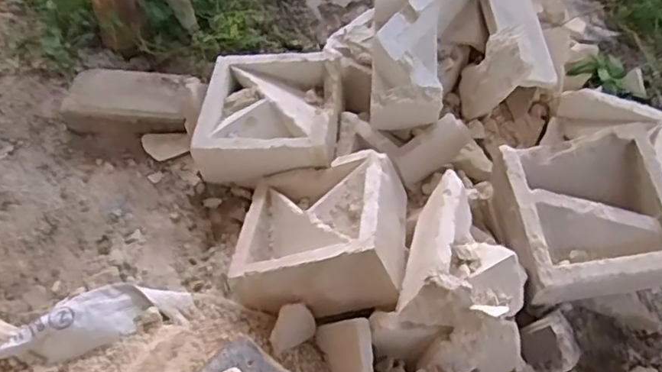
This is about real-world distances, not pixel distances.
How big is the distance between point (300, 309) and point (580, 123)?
544 mm

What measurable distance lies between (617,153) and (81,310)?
0.71 meters

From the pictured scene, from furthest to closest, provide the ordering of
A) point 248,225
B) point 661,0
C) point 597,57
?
1. point 661,0
2. point 597,57
3. point 248,225

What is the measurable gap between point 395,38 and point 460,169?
231 mm

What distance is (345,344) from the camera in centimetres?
72.5

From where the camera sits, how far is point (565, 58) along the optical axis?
3.356ft

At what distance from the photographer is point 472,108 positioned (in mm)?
1002

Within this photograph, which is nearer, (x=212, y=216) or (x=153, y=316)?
(x=153, y=316)

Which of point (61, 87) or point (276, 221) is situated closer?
point (276, 221)

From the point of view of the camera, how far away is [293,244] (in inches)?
31.02

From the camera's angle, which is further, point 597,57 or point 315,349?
point 597,57

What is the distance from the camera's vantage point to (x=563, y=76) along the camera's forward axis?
1006 mm

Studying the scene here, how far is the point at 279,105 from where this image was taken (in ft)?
2.94

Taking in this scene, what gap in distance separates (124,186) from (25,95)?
0.30 meters

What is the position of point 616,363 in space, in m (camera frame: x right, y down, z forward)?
(0.362, 0.226, 0.764)

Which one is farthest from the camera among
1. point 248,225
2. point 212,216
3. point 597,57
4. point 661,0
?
point 661,0

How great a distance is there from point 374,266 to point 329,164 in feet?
0.65

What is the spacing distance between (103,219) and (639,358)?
753 millimetres

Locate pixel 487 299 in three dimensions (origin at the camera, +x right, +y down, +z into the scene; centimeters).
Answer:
(17.4, 12.6, 67.3)

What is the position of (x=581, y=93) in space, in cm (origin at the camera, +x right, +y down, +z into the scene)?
(39.5, -14.6, 95.0)

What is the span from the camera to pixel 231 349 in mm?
705

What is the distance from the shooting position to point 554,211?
74.5 centimetres

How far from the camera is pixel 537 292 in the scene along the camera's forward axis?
2.406 ft
